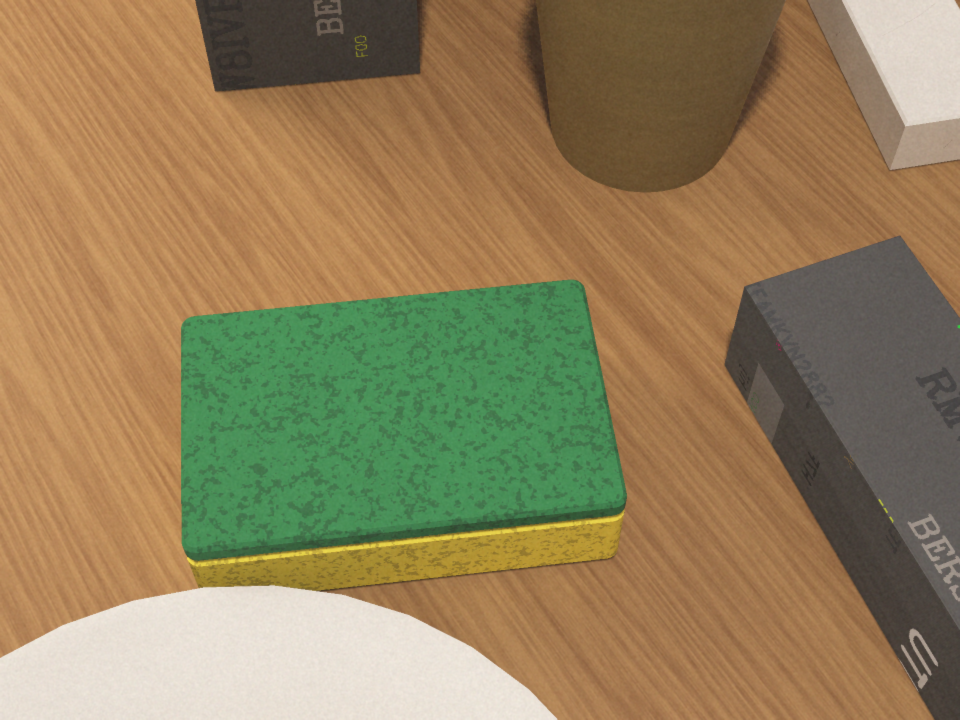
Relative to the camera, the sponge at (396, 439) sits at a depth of thirty-four centimetres.
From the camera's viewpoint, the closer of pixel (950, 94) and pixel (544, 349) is pixel (544, 349).
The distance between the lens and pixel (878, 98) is forty-three centimetres.
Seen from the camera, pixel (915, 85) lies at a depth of forty-two centimetres.
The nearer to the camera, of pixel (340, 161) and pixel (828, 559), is pixel (828, 559).
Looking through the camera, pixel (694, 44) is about thirty-seven centimetres away.
